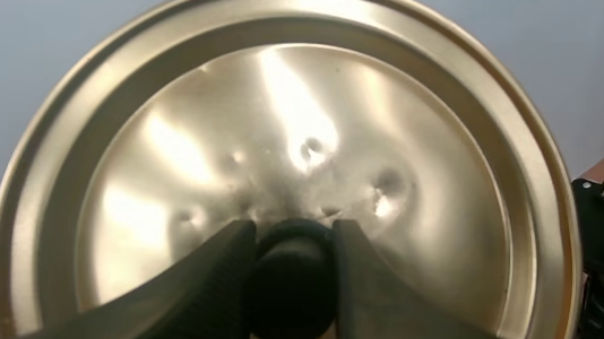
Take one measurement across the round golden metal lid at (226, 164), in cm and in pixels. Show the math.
Physical span ≈ 16.6 cm
Opposite edges: (18, 147), (569, 193)
Span in pixels = √((569 - 18)² + (193 - 147)²) = 553 px
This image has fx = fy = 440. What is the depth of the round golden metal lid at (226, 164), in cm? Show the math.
Depth = focal length · physical span / span in pixels = 440 · 16.6 / 553 = 13.2 cm
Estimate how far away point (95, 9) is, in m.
0.314
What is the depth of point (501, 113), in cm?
13.2
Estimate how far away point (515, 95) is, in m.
0.131
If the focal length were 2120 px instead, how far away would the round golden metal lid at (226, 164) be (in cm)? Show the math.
Depth = focal length · physical span / span in pixels = 2120 · 16.6 / 553 = 63.6 cm
